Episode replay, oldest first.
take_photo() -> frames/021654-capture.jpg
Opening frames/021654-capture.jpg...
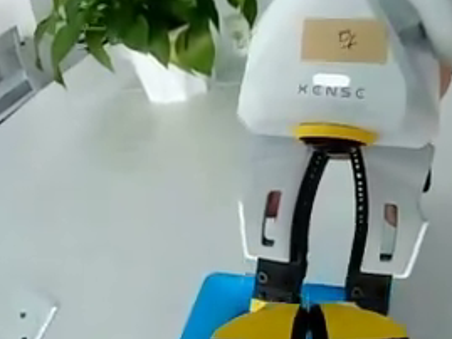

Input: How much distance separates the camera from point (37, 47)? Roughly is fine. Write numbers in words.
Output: forty-seven centimetres
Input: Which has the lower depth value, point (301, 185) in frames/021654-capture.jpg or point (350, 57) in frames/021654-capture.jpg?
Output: point (350, 57) in frames/021654-capture.jpg
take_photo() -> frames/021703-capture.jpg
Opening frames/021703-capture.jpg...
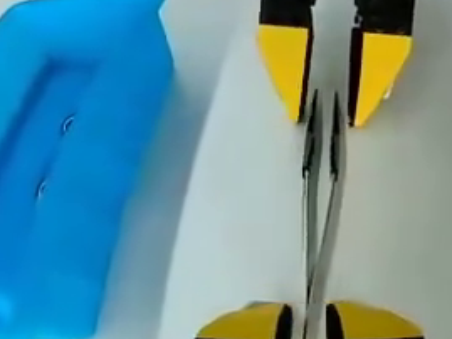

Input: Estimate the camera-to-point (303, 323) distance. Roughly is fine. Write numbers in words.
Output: twelve centimetres
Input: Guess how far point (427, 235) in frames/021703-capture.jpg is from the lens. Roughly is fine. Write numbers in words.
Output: thirteen centimetres
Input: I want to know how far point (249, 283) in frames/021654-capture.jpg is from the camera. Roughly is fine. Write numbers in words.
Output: twenty-three centimetres
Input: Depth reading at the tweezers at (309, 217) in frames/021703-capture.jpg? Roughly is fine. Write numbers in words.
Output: fourteen centimetres
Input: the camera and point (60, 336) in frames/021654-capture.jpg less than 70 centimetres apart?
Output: yes
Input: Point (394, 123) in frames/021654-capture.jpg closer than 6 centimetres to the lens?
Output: no
